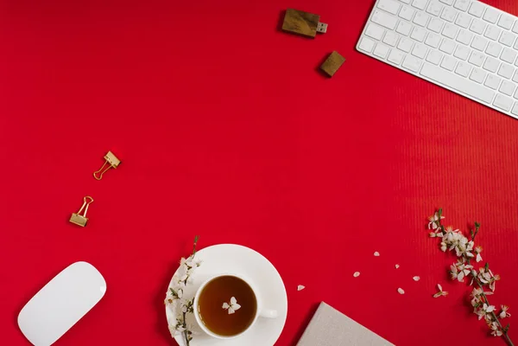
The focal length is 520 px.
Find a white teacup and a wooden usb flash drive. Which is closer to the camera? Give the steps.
White teacup: pixel (257, 310), depth ~ 57.6 cm
Wooden usb flash drive: pixel (303, 23), depth ~ 64.6 cm
Compare the depths: 57.6 < 64.6
Closer to the camera: white teacup
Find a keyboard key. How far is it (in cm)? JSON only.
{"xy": [457, 83], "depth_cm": 64.3}
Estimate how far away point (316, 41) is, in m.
0.654
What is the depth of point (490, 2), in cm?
65.5
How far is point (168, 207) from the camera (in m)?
0.632
